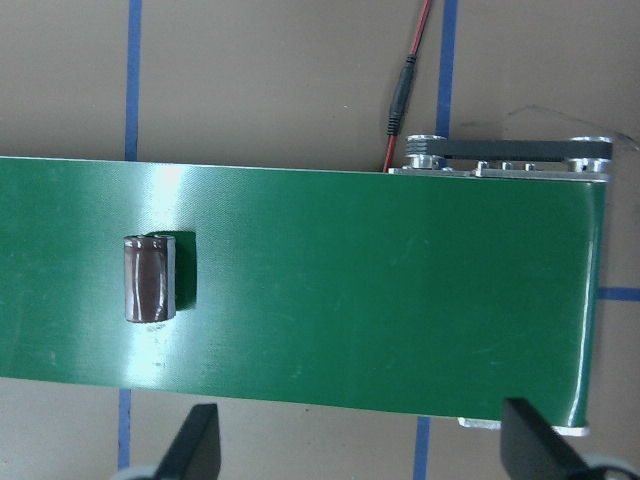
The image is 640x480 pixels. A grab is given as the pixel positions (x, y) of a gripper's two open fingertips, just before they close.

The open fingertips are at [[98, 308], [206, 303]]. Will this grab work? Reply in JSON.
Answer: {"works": true}

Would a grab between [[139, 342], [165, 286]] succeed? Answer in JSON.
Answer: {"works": false, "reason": "finger_hits_object"}

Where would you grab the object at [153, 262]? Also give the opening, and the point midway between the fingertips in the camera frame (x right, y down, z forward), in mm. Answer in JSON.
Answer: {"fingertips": [[114, 276], [188, 278]], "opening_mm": 49, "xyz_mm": [-112, 26, 296]}

